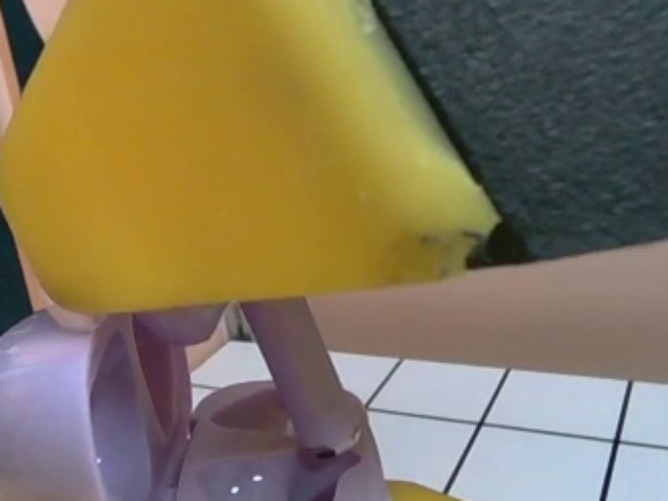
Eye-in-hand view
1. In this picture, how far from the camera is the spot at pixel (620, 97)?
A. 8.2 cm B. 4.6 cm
B
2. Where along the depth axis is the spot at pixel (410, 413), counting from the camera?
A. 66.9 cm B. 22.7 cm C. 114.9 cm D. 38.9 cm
A
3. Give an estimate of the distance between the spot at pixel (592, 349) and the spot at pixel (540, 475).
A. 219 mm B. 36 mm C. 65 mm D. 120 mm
A
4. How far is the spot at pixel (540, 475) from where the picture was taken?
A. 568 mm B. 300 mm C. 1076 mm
A
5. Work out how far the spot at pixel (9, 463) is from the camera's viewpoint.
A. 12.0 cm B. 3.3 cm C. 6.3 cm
C
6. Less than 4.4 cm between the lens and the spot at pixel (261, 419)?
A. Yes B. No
B
